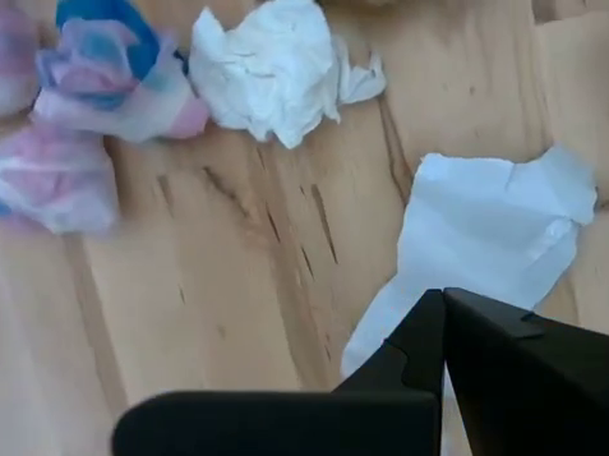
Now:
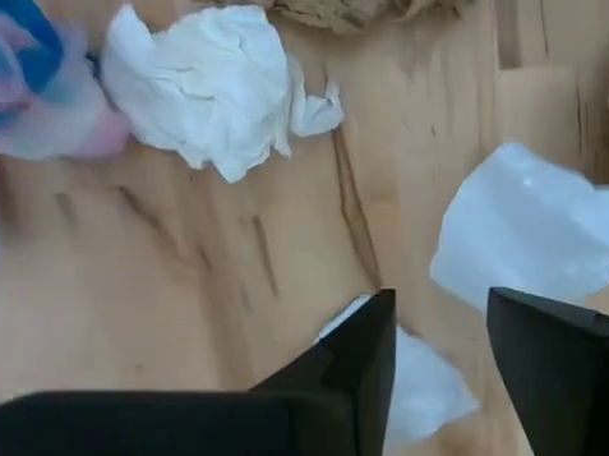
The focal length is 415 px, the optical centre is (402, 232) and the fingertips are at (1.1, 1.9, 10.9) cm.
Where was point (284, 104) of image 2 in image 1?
[331, 75]
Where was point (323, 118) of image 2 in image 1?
[367, 85]
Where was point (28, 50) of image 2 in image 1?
[134, 47]
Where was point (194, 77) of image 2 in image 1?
[257, 59]
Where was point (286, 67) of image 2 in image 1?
[330, 40]
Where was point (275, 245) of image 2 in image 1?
[331, 210]
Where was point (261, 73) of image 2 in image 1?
[309, 48]
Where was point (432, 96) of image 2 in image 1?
[469, 57]
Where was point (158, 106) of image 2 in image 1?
[230, 89]
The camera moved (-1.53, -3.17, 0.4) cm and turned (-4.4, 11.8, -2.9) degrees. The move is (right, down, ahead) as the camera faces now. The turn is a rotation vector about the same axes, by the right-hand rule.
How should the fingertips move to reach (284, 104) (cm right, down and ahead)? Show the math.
In image 1: (331, 75)
Lens distortion: small
With the camera's turn undone = (331, 75) rotated by (4.4, -11.8, 2.9) degrees = (244, 21)
Parallax in y = 21 - 104 = -83 px
Pixels from centre = 21 - 232 = -211 px
Depth = (focal length * move down - pixels from centre * move ahead) / parallax = (415 * (-3.17) - (-211) * 0.4) / (-83) = (-1315.55 - (-84.4)) / (-83) = -1231.15 / (-83) = 14.8 cm
Right of the camera = (x - centre x) * depth / focal length = (284 - 402) * 14.8 / 415 = -4.2 cm
Down from the camera = (y - centre y) * depth / focal length = (104 - 232) * 14.8 / 415 = -4.6 cm
From the fingertips = (right, down, depth) - fingertips = (-4.2, -4.6, 14.8) - (1.1, 1.9, 10.9) = (-5.3, -6.5, 3.9) cm
If I closed now, would that point be between the fingertips? no
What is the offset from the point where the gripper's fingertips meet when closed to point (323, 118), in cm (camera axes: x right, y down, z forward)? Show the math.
In image 1: (367, 85)
Lens distortion: small
With the camera's turn undone = (367, 85) rotated by (4.4, -11.8, 2.9) degrees = (285, 37)
Parallax in y = 37 - 118 = -81 px
Pixels from centre = 37 - 232 = -195 px
Depth = (focal length * move down - pixels from centre * move ahead) / parallax = (415 * (-3.17) - (-195) * 0.4) / (-81) = (-1315.55 - (-78)) / (-81) = -1237.55 / (-81) = 15.3 cm
Right of the camera = (x - centre x) * depth / focal length = (323 - 402) * 15.3 / 415 = -2.9 cm
Down from the camera = (y - centre y) * depth / focal length = (118 - 232) * 15.3 / 415 = -4.2 cm
From the fingertips = (right, down, depth) - fingertips = (-2.9, -4.2, 15.3) - (1.1, 1.9, 10.9) = (-4.0, -6.1, 4.4) cm
If I closed now, would that point be between the fingertips? no
